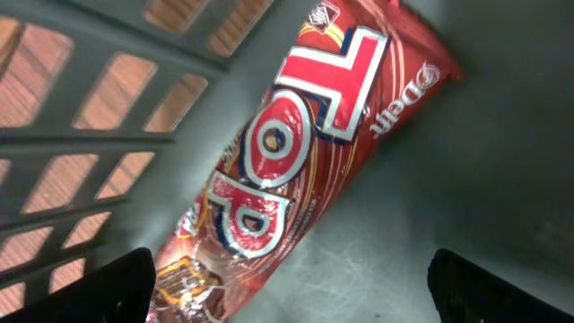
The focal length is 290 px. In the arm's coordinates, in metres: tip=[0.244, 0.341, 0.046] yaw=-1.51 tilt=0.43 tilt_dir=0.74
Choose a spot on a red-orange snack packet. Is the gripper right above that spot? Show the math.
Red-orange snack packet: at (369, 64)
Spot straight below the gripper: (298, 244)
Gap right in the picture: about 0.024 m
Gap up in the picture: about 0.064 m
Picture right, in the arm's axes = (cos(yaw), sin(yaw)) = (cos(-1.51), sin(-1.51)) = (0.061, -0.998)
Picture up, in the arm's axes = (-sin(yaw), cos(yaw)) = (0.998, 0.061)
Move = gap right * picture right + gap up * picture up = 0.024 * (0.061, -0.998) + 0.064 * (0.998, 0.061) = (0.065, -0.020) m
New position = tip + move = (0.244, 0.341) + (0.065, -0.020) = (0.309, 0.321) m
Distance to move = sqrt(0.065^2 + (-0.020)^2) = 0.068 m
Lined up (within 0.02 m)? 0.068 >= 0.02, so no
